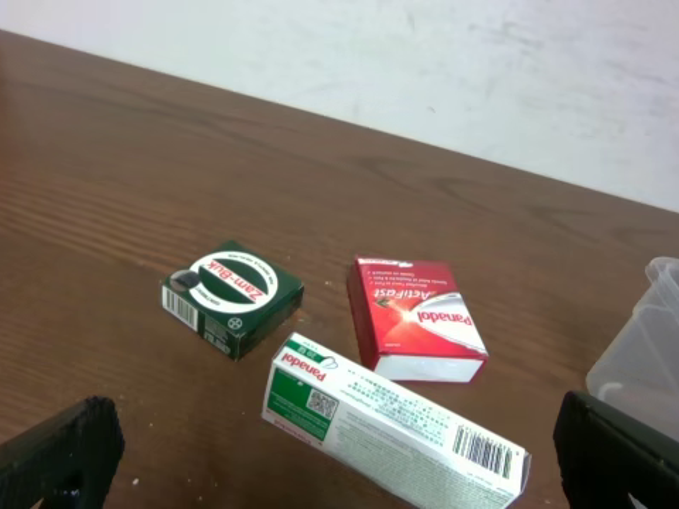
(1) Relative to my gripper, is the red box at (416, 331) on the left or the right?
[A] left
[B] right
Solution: B
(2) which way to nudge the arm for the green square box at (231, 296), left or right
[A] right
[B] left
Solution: B
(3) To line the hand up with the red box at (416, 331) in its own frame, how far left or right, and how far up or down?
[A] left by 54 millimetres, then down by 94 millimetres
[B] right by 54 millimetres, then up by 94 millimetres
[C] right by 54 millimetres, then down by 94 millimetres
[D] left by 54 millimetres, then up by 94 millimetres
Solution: C
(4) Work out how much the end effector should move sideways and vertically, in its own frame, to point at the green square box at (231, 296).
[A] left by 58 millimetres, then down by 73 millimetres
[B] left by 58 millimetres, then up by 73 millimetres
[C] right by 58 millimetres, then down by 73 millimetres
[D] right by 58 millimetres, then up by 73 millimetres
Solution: A
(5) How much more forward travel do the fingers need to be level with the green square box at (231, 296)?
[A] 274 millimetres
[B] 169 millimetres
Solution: B
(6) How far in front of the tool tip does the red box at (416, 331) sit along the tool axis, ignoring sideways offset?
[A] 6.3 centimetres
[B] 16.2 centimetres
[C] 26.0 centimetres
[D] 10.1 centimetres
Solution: B
